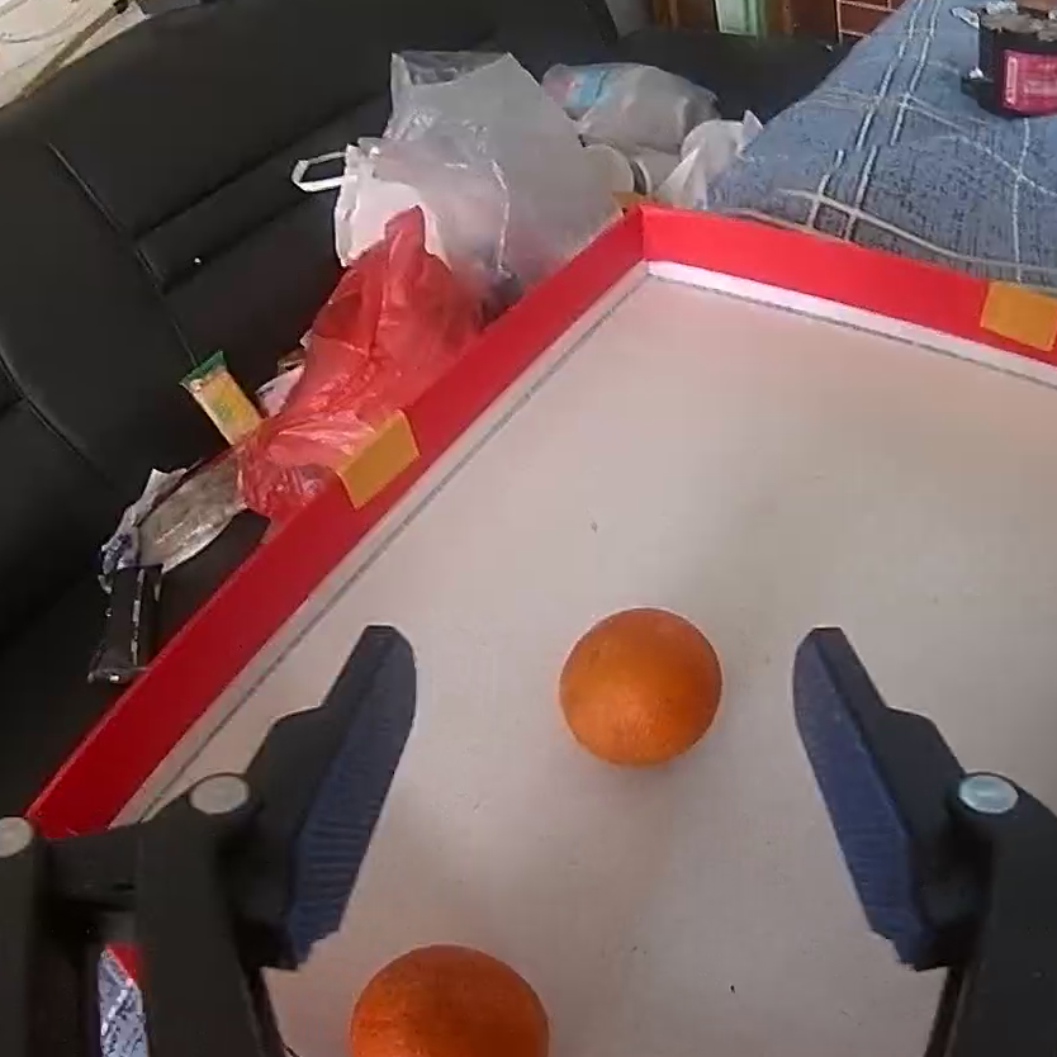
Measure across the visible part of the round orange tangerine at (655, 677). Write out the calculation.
Actual size ≈ 3.0 cm
Opposite edges: (574, 738), (706, 639)
Apparent size = √((706 − 574)² + (738 − 639)²) = 165 px
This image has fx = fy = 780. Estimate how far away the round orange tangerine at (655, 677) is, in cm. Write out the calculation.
Distance from the camera = focal length × actual size ÷ apparent size = 780 × 3.0 ÷ 165 = 14.2 cm
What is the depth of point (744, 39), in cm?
113.5
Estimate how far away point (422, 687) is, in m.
0.16
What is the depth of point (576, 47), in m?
1.08
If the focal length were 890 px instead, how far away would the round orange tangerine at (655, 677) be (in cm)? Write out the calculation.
Distance from the camera = focal length × actual size ÷ apparent size = 890 × 3.0 ÷ 165 = 16.2 cm
